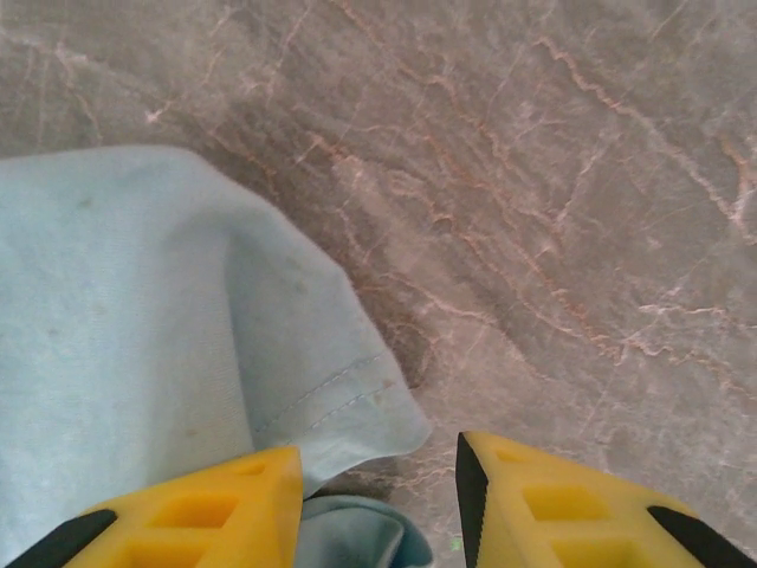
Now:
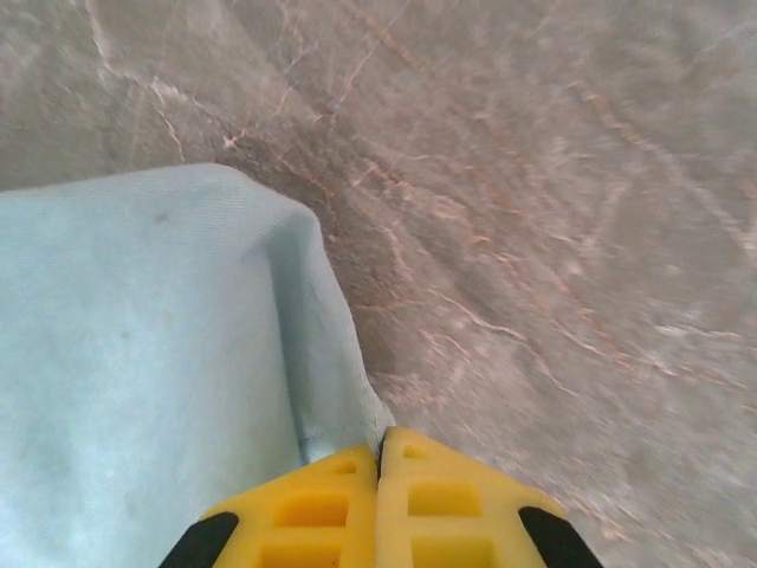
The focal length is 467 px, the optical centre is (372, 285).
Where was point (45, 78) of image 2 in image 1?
out of view
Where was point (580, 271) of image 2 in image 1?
[552, 249]
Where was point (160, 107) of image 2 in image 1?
[67, 77]
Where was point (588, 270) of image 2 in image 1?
[561, 247]
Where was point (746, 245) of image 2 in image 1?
[733, 215]
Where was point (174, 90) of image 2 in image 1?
[83, 58]
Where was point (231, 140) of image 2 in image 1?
[154, 114]
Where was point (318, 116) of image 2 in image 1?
[253, 84]
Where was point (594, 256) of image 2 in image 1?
[567, 231]
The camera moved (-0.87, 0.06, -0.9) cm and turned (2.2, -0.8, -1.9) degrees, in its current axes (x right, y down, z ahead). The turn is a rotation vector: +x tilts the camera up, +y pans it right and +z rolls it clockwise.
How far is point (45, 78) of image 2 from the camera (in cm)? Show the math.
Same point in image 1: out of view, so can't triangulate
Depth by eye: about 8.7 cm
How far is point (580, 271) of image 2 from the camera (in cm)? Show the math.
Same point in image 1: (552, 249)
Lens distortion: small
Corrected for the turn = (552, 249) rotated by (-2.2, 0.8, 1.9) degrees = (560, 273)
Shift in x = 560 - 580 = -20 px
Pixels from centre = 560 - 372 = 188 px
Depth = (focal length * move right - pixels from centre * move ahead) / shift = (467 * (-0.87) - 188 * (-0.9)) / (-20) = (-406.29 - (-169.2)) / (-20) = -237.09 / (-20) = 11.9 cm
